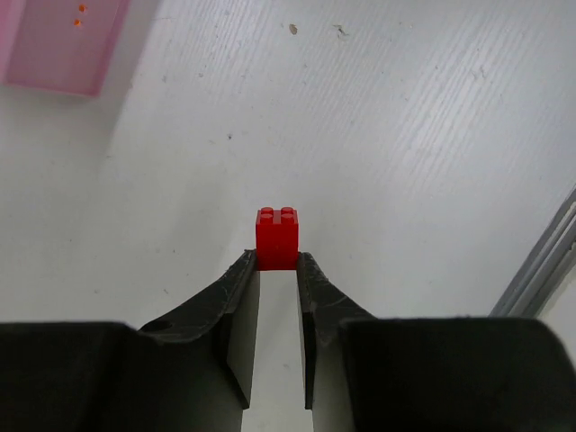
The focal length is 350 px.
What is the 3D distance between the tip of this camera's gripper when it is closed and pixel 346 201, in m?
0.09

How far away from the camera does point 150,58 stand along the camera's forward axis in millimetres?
198

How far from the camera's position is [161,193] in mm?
218

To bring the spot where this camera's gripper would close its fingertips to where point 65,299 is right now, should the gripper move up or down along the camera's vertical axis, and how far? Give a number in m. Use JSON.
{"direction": "down", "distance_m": 0.036}

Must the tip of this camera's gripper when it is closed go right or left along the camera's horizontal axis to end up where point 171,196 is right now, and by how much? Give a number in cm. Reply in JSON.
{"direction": "left", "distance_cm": 6.8}

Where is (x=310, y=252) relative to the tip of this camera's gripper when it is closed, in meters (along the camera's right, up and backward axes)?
(0.019, -0.004, -0.082)

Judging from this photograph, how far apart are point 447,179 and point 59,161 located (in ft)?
0.79

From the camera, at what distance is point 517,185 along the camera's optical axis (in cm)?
22.7

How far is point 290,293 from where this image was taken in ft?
0.31

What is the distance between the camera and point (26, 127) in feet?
0.67

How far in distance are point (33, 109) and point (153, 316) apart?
0.15 metres

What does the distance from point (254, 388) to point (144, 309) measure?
6.96 inches

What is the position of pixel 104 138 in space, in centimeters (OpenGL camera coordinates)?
(-11.1, 4.9, -20.8)

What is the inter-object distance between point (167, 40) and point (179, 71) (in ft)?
0.06

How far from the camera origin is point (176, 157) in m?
0.21

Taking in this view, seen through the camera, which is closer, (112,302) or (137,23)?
(137,23)

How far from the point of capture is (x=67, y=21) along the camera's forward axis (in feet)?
0.49

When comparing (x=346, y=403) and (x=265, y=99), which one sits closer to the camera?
(x=346, y=403)

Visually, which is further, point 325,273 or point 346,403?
point 325,273

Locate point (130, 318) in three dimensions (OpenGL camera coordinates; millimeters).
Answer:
(-109, -66, -238)

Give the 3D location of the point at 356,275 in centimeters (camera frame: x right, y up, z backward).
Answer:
(4.5, -3.7, -23.8)

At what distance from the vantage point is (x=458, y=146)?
219mm

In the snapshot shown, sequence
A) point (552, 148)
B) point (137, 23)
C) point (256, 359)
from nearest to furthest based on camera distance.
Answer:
point (256, 359)
point (137, 23)
point (552, 148)

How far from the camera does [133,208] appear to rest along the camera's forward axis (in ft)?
0.72

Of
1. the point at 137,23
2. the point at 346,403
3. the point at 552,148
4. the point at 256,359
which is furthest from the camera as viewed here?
the point at 552,148

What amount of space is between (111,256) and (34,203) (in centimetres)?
5.5

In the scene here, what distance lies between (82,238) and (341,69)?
0.19m
